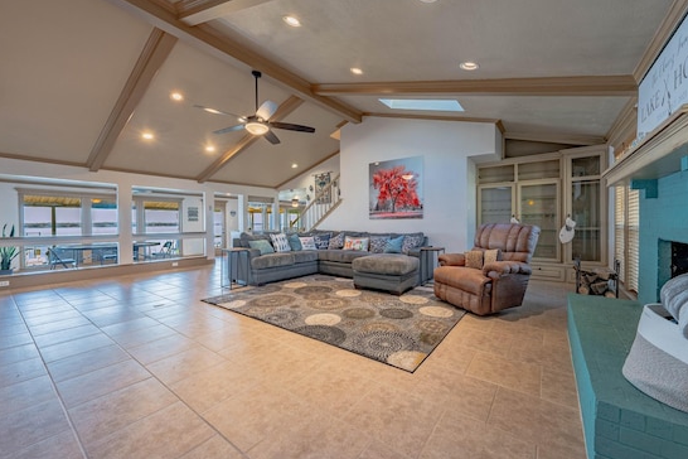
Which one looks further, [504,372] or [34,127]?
[34,127]

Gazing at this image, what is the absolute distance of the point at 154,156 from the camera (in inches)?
247

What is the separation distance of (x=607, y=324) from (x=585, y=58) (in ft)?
7.44

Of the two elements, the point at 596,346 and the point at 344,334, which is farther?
the point at 344,334

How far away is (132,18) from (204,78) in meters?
1.20

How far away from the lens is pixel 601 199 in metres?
4.68

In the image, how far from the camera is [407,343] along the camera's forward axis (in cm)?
256

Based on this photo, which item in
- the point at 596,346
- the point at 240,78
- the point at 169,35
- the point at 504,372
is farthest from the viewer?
the point at 240,78

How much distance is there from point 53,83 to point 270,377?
15.8 ft

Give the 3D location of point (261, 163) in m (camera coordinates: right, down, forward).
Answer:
(-2.21, -1.78, 7.82)

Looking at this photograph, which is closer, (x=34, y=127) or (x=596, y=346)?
(x=596, y=346)

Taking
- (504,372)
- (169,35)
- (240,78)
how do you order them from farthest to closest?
(240,78) → (169,35) → (504,372)

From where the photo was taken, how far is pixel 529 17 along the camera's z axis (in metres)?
2.07

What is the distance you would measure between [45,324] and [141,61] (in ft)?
11.1

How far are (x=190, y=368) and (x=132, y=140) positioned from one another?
17.1ft

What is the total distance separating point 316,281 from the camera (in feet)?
17.0

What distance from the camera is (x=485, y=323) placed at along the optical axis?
306 cm

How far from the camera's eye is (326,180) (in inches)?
348

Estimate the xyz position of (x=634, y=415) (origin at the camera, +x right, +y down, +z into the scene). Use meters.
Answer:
(1.14, 0.73, 1.11)

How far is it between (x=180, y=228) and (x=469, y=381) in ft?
31.6

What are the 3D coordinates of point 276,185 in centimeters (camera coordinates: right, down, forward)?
(-219, -143, 952)

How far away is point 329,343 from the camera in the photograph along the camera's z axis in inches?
103

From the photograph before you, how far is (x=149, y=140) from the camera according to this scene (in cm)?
571
